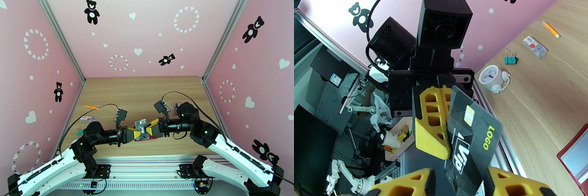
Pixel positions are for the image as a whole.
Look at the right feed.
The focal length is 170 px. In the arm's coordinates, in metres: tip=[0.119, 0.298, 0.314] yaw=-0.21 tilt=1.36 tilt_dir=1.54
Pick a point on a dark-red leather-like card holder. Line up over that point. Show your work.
Dark-red leather-like card holder: pixel (585, 154)
Spot straight below the gripper: (471, 178)
Offset right in the picture ≈ 0.092 m
Offset up in the picture ≈ 0.059 m
Picture right, in the arm's axes = (cos(yaw), sin(yaw)) = (cos(-0.21), sin(-0.21)) = (0.978, -0.208)
Picture up, in the arm's axes = (-sin(yaw), cos(yaw)) = (0.208, 0.978)
Move = offset right * picture right + offset up * picture up = 0.092 * (0.978, -0.208) + 0.059 * (0.208, 0.978) = (0.102, 0.039) m
Goal = tip + move = (0.119, 0.298) + (0.102, 0.039) = (0.221, 0.337) m
Length of the move = sqrt(0.102^2 + 0.039^2) = 0.109 m
Lined up before the move (within 0.02 m)? 0.109 >= 0.02, so no
